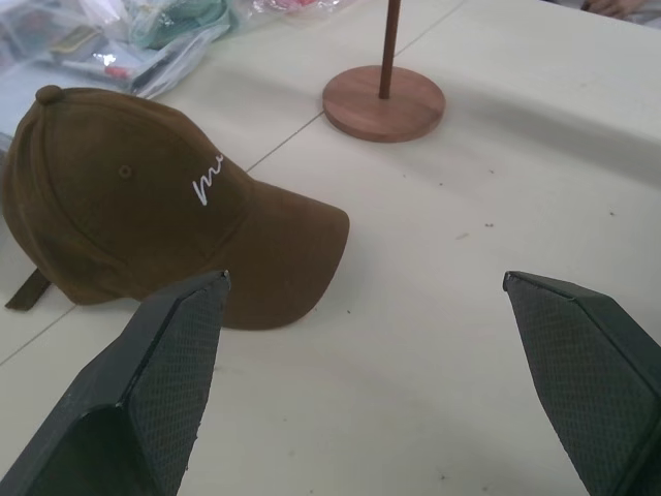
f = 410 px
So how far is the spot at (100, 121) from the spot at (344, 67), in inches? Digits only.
13.8
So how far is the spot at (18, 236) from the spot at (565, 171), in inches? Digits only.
18.1
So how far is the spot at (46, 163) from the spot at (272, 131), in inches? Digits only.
9.5
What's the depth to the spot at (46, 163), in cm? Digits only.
23.5
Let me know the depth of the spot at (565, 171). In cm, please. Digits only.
39.9
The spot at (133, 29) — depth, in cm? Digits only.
50.2
